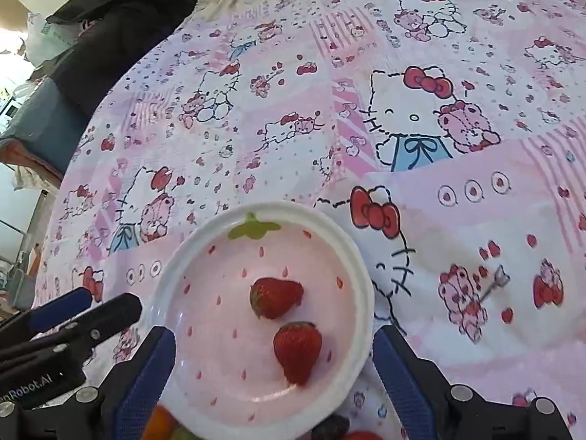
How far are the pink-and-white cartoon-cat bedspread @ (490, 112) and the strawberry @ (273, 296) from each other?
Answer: The segment joining the pink-and-white cartoon-cat bedspread @ (490, 112) and the strawberry @ (273, 296) has a length of 24.0 cm.
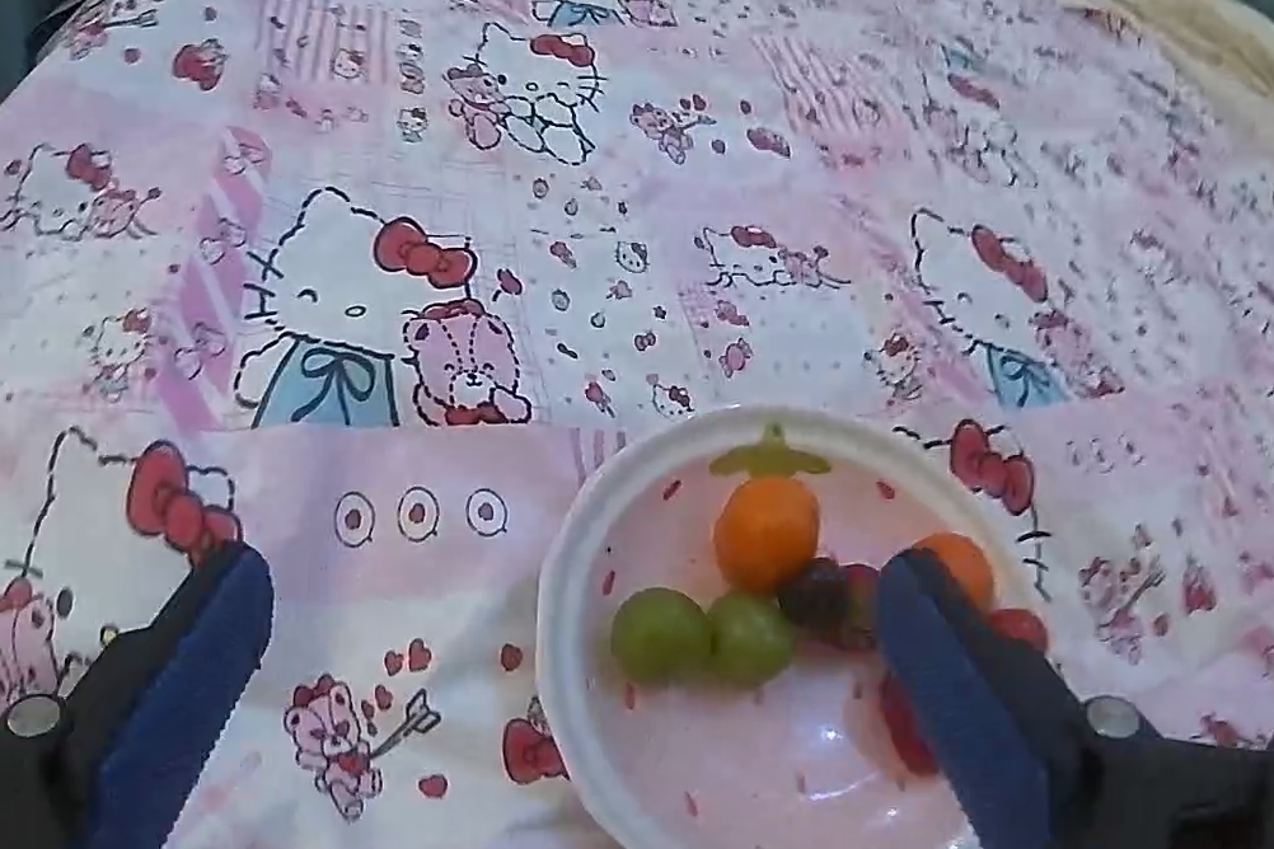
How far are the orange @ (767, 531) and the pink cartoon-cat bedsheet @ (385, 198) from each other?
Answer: The segment joining the orange @ (767, 531) and the pink cartoon-cat bedsheet @ (385, 198) has a length of 22.3 cm.
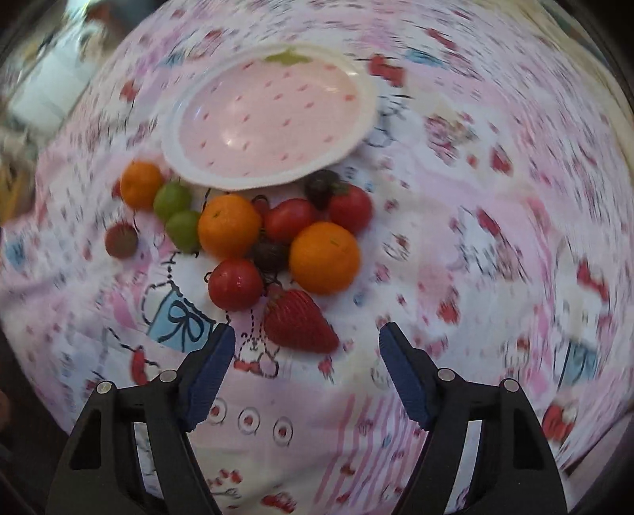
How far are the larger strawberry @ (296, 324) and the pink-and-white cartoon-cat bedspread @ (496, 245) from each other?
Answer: The segment joining the larger strawberry @ (296, 324) and the pink-and-white cartoon-cat bedspread @ (496, 245) has a length of 15.1 cm.
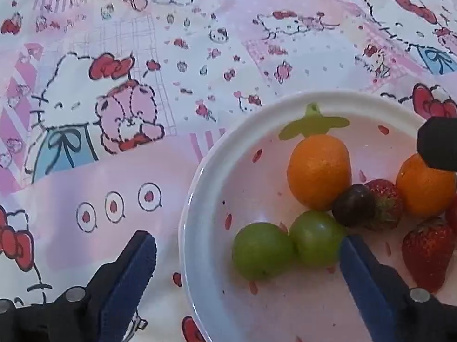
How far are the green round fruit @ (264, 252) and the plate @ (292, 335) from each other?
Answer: The segment joining the green round fruit @ (264, 252) and the plate @ (292, 335) has a length of 5.4 cm.
